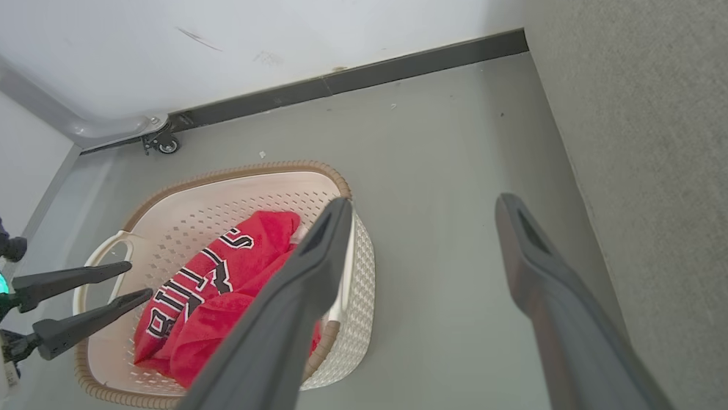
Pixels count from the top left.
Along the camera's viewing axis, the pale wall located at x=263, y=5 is 53.4 centimeters out.
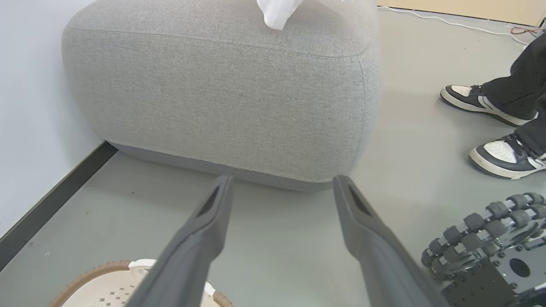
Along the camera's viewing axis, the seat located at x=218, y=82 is 35.7 centimeters out.
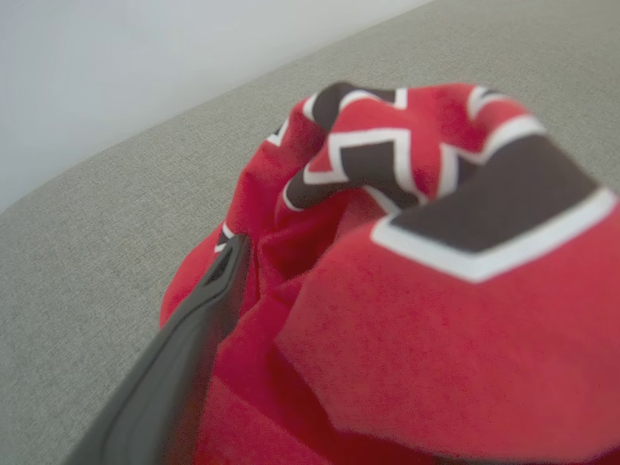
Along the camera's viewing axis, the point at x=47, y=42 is 25.4 centimeters out.
